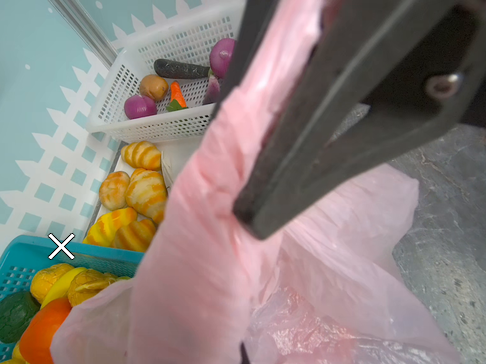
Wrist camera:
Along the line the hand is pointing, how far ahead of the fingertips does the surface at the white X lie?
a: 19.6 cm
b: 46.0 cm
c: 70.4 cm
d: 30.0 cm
a
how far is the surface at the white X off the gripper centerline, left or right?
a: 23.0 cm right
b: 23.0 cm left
b
